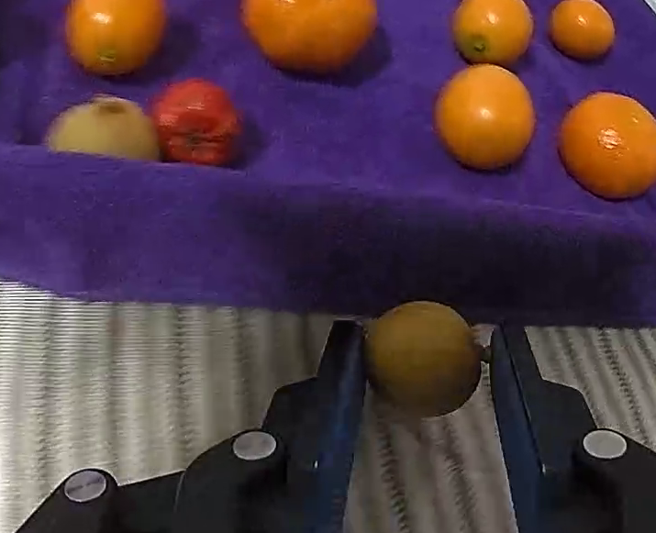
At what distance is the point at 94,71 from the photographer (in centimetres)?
15.4

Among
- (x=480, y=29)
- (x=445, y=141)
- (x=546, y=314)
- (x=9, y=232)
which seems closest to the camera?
(x=9, y=232)

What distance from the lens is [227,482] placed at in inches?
3.06

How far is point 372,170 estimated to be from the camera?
17.0 centimetres

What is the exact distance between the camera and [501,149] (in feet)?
0.550

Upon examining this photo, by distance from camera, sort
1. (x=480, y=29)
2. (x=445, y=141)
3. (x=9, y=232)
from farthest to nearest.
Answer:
1. (x=480, y=29)
2. (x=445, y=141)
3. (x=9, y=232)

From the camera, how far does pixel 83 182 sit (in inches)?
4.15

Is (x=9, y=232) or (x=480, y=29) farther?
(x=480, y=29)

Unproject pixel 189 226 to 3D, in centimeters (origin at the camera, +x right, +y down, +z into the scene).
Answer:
(-2.9, -0.8, 11.4)

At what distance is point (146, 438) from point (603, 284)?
0.415 feet

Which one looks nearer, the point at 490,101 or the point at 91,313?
the point at 91,313

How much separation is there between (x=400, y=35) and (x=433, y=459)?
0.167m

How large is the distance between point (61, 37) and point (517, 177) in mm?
166

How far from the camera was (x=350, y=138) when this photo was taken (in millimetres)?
175

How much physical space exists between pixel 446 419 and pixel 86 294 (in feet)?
0.302

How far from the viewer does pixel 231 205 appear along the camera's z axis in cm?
11.3

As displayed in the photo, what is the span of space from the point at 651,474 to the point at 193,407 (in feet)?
0.307

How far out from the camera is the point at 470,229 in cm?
12.5

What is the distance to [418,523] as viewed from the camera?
118mm

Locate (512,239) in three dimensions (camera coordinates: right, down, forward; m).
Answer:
(0.044, -0.006, 0.129)

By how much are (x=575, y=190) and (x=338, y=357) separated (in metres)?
0.126

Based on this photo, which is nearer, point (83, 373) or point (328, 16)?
point (83, 373)

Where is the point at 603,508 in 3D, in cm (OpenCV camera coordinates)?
(3.8, 3.7, 7.0)
